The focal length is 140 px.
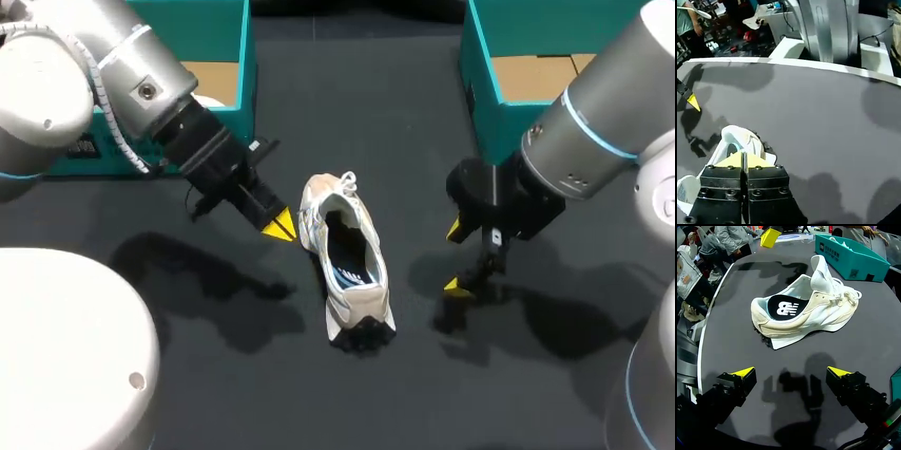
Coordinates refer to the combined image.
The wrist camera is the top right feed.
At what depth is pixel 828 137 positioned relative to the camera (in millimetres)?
297

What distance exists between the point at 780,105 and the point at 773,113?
3.2cm

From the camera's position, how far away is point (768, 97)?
1.299 ft

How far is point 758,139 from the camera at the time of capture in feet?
0.801

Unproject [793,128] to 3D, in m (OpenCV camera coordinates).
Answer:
(0.010, 0.037, 0.326)

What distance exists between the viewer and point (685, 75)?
2.033 feet

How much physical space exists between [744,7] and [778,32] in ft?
6.597

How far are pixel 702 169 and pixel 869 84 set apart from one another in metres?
0.500

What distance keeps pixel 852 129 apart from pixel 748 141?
222 mm

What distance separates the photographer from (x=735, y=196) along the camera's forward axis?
65 mm

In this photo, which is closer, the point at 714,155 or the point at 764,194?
the point at 764,194

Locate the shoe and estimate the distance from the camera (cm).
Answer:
(739, 138), 20.6 cm

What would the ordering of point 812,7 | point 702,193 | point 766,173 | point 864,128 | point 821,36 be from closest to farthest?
point 702,193 < point 766,173 < point 864,128 < point 812,7 < point 821,36

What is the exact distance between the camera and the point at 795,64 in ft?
1.523

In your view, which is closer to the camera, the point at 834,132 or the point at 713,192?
the point at 713,192

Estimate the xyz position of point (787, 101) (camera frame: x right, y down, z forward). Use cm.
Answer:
(-0.5, -2.8, 37.5)

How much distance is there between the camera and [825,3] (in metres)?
0.452

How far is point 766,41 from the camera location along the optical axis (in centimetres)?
201.8
